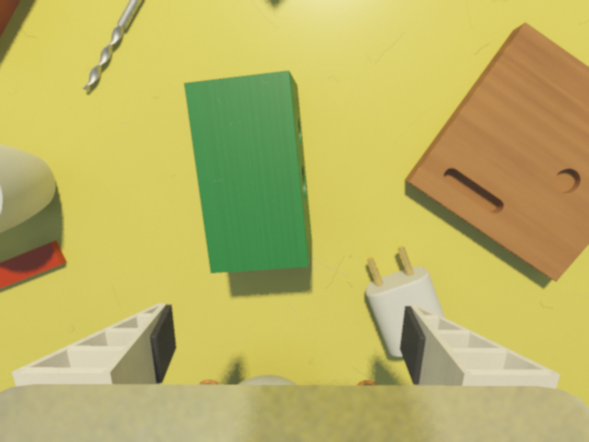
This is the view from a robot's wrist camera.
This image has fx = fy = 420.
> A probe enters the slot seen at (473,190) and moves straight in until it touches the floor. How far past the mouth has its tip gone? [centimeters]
Around 0.8 cm.
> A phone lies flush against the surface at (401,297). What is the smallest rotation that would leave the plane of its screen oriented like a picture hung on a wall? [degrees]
Around 90°.
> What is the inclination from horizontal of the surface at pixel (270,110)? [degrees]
Around 0°.
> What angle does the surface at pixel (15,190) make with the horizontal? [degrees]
Around 87°.
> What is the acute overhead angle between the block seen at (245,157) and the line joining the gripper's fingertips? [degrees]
Around 84°.
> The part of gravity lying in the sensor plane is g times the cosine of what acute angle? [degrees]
Around 78°.
